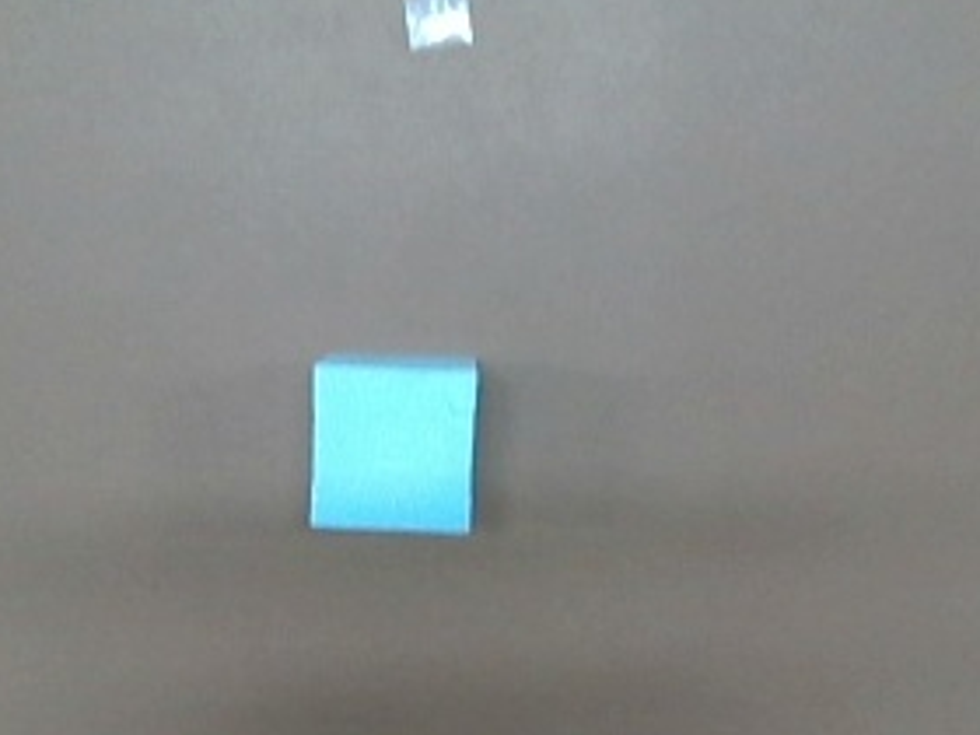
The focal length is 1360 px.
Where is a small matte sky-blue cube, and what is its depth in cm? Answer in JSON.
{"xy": [393, 421], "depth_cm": 53.3}
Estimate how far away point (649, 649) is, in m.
0.583
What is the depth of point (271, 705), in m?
0.588
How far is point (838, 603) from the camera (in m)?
0.578
